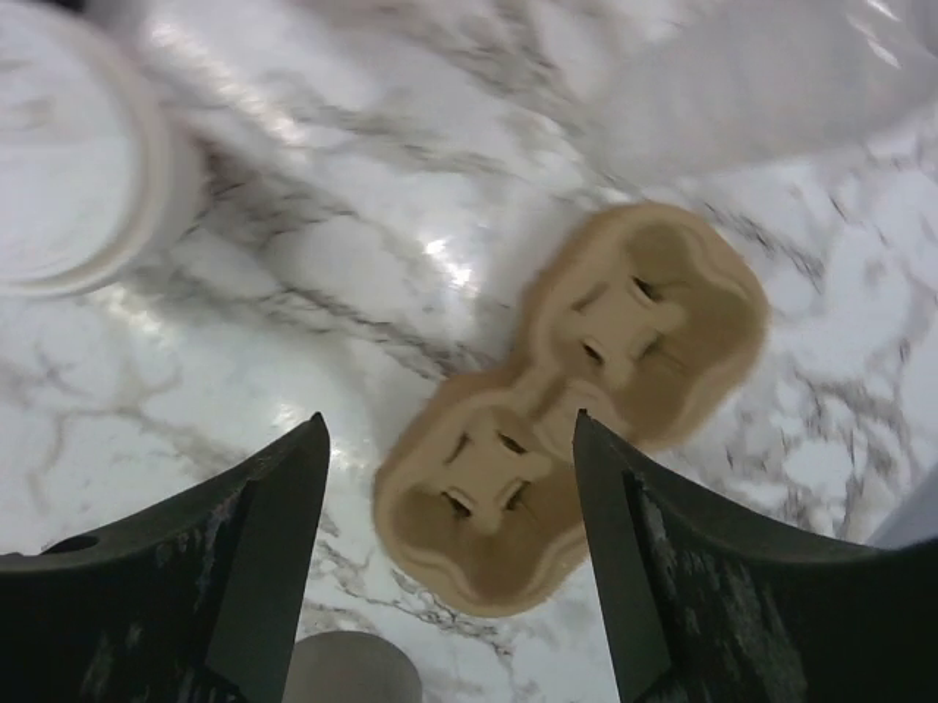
How far left or right of the fingertips is the brown pulp cup carrier @ (x=642, y=321)? Answer: 9.8 cm right.
In the direction the gripper is pointing, how far off is the white lid @ (x=69, y=145)? Answer: Approx. 7.6 cm.
Is the white lid @ (x=69, y=145) on the left or right of the gripper as seen in the photo? Answer: Left.
Going 20 cm along the direction the fingers point: short of the brown pulp cup carrier @ (x=642, y=321) still? (yes/no) Answer: No.
